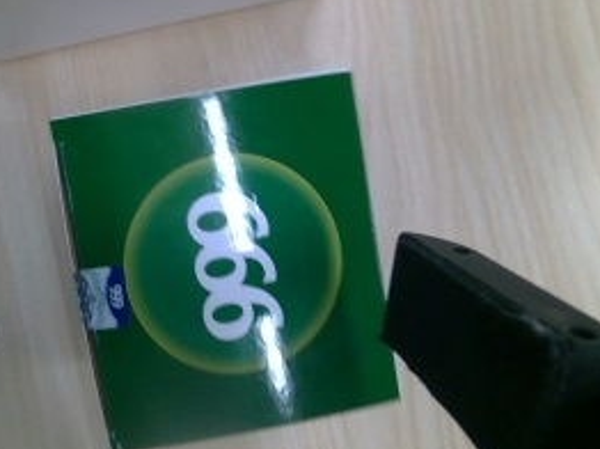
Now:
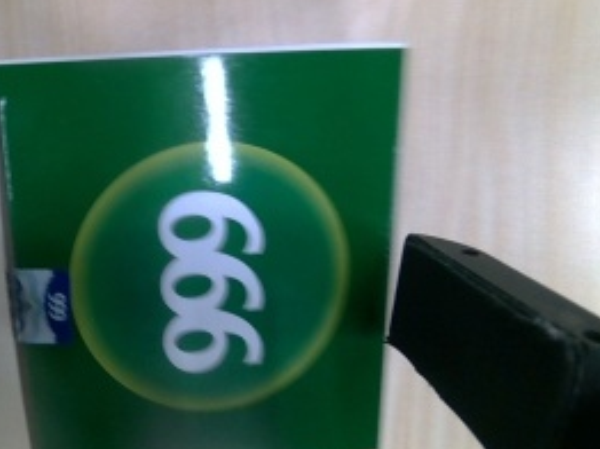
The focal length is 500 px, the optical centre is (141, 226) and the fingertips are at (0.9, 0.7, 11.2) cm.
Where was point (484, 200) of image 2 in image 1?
[470, 200]
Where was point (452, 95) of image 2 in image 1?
[420, 115]
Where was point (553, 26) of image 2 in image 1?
[492, 49]
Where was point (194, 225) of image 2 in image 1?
[213, 219]
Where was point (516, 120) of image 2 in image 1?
[480, 128]
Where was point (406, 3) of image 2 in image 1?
[365, 48]
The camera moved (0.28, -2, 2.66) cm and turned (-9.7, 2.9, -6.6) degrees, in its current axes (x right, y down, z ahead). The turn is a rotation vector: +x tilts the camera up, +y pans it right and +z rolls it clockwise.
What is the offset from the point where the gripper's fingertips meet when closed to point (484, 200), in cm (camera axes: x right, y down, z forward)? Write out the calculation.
In image 1: (470, 200)
Lens distortion: small
Without the rotation = (470, 200) rotated by (9.7, -2.9, 6.6) degrees = (446, 152)
Parallax in y = 152 - 200 = -48 px
Pixels from centre = 152 - 226 = -74 px
Depth = (focal length * move down - pixels from centre * move ahead) / parallax = (500 * (-2) - (-74) * 2.66) / (-48) = (-1000 - (-196.84)) / (-48) = -803.16 / (-48) = 16.7 cm
Right of the camera = (x - centre x) * depth / focal length = (484 - 141) * 16.7 / 500 = 11.5 cm
Down from the camera = (y - centre y) * depth / focal length = (200 - 226) * 16.7 / 500 = -0.9 cm
From the fingertips = (right, down, depth) - fingertips = (11.5, -0.9, 16.7) - (0.9, 0.7, 11.2) = (10.6, -1.6, 5.5) cm
Would the fingertips close on that exact spot? no
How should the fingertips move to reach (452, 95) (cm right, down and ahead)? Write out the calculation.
In image 1: (420, 115)
Lens distortion: small
Without the rotation = (420, 115) rotated by (9.7, -2.9, 6.6) degrees = (416, 59)
Parallax in x = 416 - 452 = -36 px
Pixels from centre = 416 - 141 = 275 px
Depth = (focal length * move right - pixels from centre * move ahead) / parallax = (500 * 0.28 - 275 * 2.66) / (-36) = (140 - 731.5) / (-36) = -591.5 / (-36) = 16.4 cm
Right of the camera = (x - centre x) * depth / focal length = (452 - 141) * 16.4 / 500 = 10.2 cm
Down from the camera = (y - centre y) * depth / focal length = (95 - 226) * 16.4 / 500 = -4.3 cm
From the fingertips = (right, down, depth) - fingertips = (10.2, -4.3, 16.4) - (0.9, 0.7, 11.2) = (9.3, -5.0, 5.2) cm
Would the fingertips close on that exact spot? no
